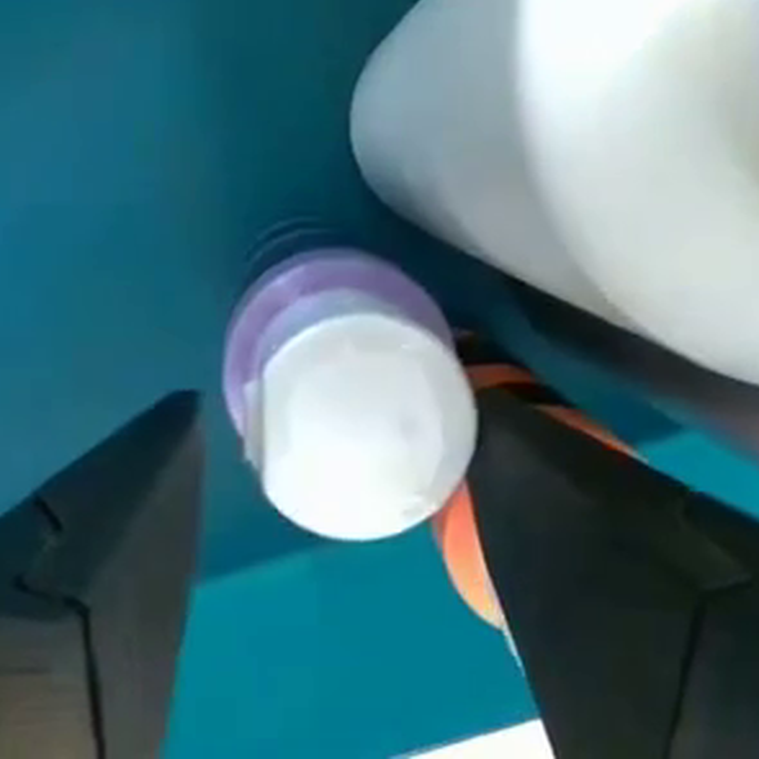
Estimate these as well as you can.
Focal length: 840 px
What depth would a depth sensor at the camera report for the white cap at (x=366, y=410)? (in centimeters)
9.3 centimetres

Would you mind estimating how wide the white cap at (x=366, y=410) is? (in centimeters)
2.5 centimetres

